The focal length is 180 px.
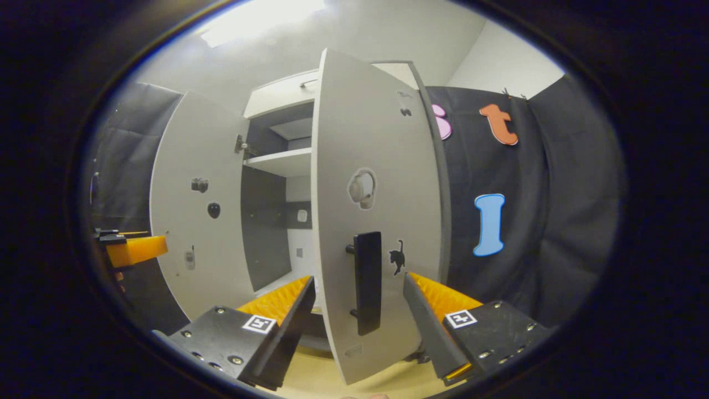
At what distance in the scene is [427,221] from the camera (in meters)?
0.282

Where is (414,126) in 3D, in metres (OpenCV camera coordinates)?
(0.108, -0.162, 0.284)

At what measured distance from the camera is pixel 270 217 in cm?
56.2

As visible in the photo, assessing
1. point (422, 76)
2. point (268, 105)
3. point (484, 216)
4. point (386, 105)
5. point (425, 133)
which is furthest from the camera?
point (422, 76)

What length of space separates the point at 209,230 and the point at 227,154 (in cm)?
21.4

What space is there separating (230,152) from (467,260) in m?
0.953

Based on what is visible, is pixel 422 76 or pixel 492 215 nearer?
pixel 492 215

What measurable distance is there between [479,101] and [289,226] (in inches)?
45.11

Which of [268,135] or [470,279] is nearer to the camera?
[268,135]

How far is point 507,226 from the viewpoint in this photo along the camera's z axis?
0.560 meters

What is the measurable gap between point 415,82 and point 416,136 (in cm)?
22.3

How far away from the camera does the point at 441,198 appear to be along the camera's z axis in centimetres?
31.7

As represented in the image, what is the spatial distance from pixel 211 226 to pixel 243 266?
0.536ft

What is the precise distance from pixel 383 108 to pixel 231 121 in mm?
387

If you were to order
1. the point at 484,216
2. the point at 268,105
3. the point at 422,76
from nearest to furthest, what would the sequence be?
the point at 268,105 < the point at 484,216 < the point at 422,76

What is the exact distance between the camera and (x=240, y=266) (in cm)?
36.9

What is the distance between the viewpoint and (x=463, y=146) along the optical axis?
63.5cm

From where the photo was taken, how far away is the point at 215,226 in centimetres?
30.2

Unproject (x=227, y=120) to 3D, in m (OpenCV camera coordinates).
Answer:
(-0.324, -0.240, 0.316)

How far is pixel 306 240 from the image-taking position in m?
0.674

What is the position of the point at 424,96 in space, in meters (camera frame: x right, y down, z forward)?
(0.166, -0.290, 0.327)

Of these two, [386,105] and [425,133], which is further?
[425,133]

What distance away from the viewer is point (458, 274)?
636 millimetres
